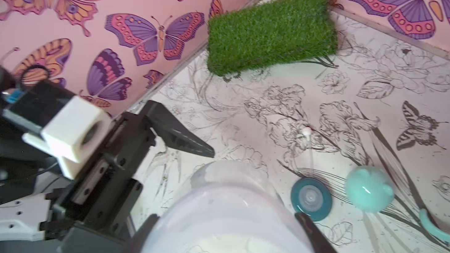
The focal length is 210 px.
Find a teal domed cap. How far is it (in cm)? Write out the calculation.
Pixel: (369, 184)
Edge pixels: (353, 204), (385, 172)
Span in the image = √((385 - 353)² + (204 - 172)²) = 45 px
True span ≈ 6.9 cm
Depth = focal length × true span / span in the image = 210 × 6.9 / 45 = 32.2 cm
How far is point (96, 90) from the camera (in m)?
0.631
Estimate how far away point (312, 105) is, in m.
0.461
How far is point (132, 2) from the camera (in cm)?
55.1
